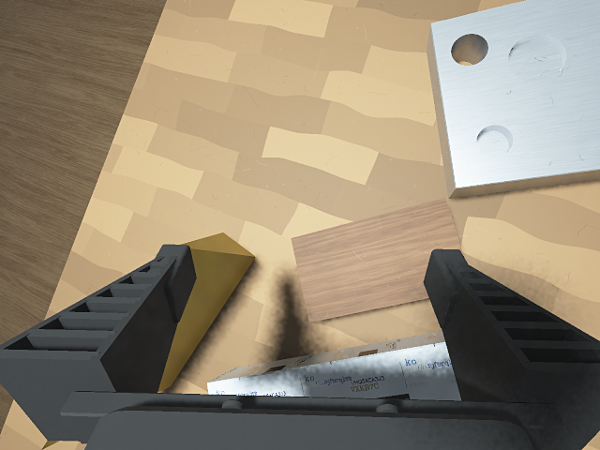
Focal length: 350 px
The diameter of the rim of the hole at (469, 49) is 1.9 cm.
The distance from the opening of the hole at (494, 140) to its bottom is 0.8 cm.
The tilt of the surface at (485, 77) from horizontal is 0°.
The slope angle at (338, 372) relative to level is 0°.
